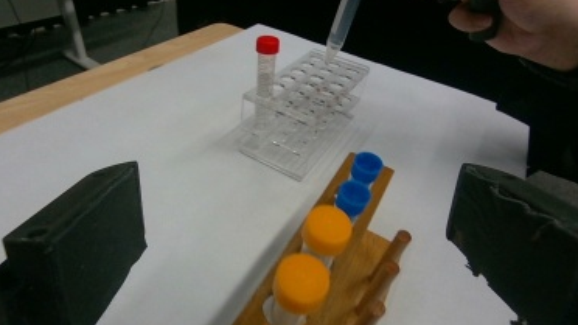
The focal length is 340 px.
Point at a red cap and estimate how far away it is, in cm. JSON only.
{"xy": [268, 47], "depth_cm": 29.7}
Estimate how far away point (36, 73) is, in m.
1.646
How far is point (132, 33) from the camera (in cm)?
211.7
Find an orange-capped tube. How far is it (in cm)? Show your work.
Position in the image: (327, 230)
Endpoints: (307, 221), (345, 245)
Size in pixels = √((345 - 307)² + (245 - 221)²) = 45 px
Physical size ≈ 1.9 cm
Depth = focal length · physical size / size in pixels = 340 · 1.9 / 45 = 14.4 cm
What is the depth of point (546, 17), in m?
0.273
